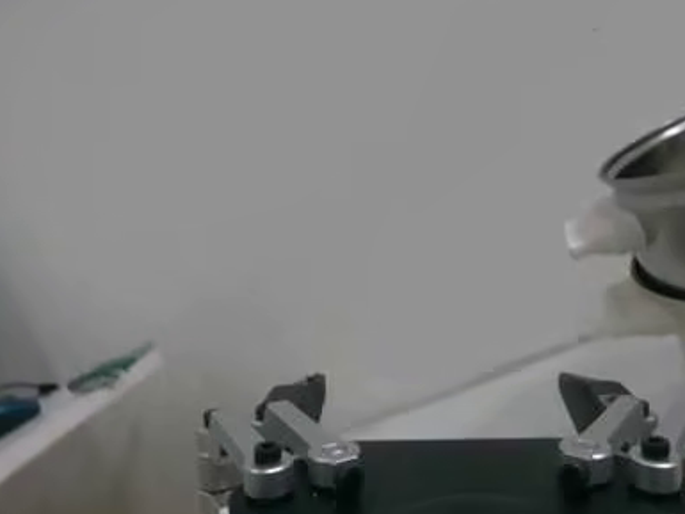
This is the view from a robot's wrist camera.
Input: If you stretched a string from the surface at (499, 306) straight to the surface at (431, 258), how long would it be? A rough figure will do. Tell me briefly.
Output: 100 millimeters or so.
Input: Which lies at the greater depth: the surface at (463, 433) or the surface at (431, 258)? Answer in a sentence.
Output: The surface at (431, 258) is farther.
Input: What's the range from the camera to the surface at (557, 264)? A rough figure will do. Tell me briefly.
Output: 668 millimeters or so.
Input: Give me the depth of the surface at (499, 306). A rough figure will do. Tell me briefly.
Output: Maybe 696 millimeters.
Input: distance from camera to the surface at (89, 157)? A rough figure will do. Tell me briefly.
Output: Looks like 783 millimeters.
